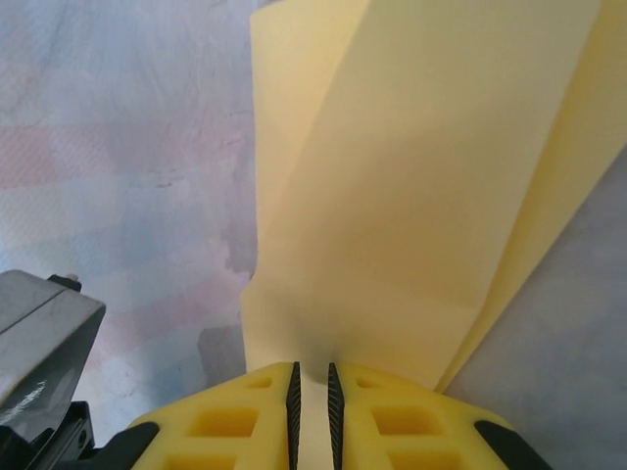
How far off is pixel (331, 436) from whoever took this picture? ~3.6 inches
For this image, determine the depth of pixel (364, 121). ~2.9 inches
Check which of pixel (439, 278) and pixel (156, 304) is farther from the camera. pixel (156, 304)
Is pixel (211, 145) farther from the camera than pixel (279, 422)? yep
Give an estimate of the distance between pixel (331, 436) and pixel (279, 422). ~1.4 inches
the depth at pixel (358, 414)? ~2.5 inches
